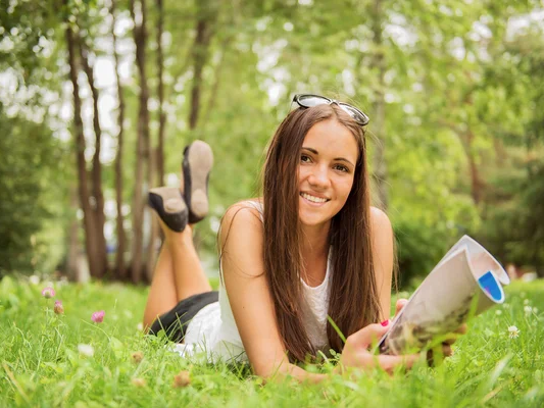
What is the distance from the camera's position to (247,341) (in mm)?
2258

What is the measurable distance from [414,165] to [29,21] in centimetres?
826

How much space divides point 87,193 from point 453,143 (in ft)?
22.3

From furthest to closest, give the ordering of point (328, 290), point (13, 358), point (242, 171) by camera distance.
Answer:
point (242, 171), point (328, 290), point (13, 358)

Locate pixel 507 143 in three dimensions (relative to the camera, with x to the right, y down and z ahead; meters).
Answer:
(4.62, -1.19, 11.61)

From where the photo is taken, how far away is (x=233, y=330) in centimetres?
272

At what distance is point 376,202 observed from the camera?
3.30m

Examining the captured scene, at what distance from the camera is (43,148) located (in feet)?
27.8

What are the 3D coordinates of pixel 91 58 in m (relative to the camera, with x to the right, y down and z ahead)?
(-3.03, -2.44, 9.92)

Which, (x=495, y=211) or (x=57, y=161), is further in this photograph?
(x=495, y=211)

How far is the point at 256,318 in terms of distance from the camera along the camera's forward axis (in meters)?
2.26

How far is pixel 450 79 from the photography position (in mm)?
10188

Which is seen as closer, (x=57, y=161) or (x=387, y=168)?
(x=57, y=161)

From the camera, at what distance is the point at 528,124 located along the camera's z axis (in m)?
9.76

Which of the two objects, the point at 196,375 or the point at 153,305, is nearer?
the point at 196,375

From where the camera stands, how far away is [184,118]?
15.8 metres

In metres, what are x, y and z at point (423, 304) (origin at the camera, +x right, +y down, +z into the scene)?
(0.43, 0.29, 1.69)

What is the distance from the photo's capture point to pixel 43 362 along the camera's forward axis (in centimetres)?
210

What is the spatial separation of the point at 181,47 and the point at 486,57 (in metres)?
6.27

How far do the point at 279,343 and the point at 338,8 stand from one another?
8.88 m

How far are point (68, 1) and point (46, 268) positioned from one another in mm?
9843

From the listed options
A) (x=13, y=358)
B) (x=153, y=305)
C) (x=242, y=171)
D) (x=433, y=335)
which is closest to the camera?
(x=433, y=335)

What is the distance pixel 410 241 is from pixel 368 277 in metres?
9.00
